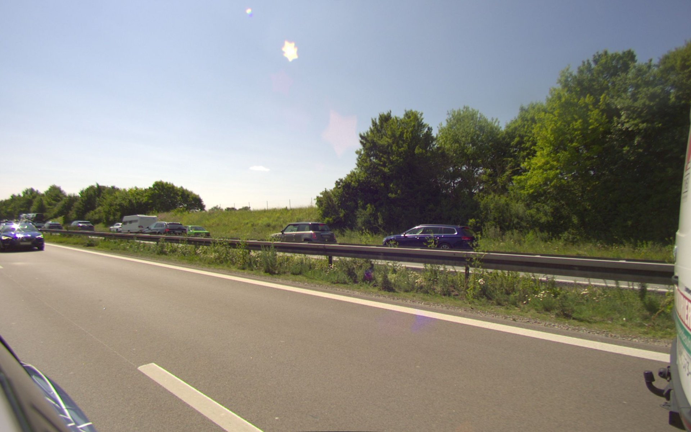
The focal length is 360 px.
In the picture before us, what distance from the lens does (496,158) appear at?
34.9m

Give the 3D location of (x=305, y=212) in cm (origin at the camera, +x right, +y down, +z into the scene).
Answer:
(-462, -23, 4800)

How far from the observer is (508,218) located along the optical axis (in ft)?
93.9

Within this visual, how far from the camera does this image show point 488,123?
225 centimetres

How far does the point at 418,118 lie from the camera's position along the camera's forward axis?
260 cm

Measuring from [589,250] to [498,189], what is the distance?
9.79 meters

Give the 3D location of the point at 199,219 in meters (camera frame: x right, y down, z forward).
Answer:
(-24.93, 0.81, 63.47)

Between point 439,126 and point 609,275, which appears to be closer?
point 609,275

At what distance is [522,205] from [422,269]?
21285 millimetres

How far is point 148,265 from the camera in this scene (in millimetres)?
12057

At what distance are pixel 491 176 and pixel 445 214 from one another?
5.24 meters

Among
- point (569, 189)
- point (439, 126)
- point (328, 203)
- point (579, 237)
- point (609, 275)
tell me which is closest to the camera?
point (609, 275)

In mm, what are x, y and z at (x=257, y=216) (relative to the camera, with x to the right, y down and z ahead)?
(-12453, 269, 54115)

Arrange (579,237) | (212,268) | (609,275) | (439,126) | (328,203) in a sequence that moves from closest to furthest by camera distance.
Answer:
(609,275)
(439,126)
(212,268)
(579,237)
(328,203)

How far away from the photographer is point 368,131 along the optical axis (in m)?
2.95

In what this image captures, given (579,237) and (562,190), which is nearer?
(579,237)

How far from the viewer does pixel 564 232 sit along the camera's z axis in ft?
83.4

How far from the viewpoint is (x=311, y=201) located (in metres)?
48.7

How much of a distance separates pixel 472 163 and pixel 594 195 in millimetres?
13333

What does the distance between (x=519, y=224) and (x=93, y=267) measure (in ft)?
89.7

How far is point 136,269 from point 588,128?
27213 millimetres

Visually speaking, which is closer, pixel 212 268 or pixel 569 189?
pixel 212 268

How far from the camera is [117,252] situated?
17.1 metres
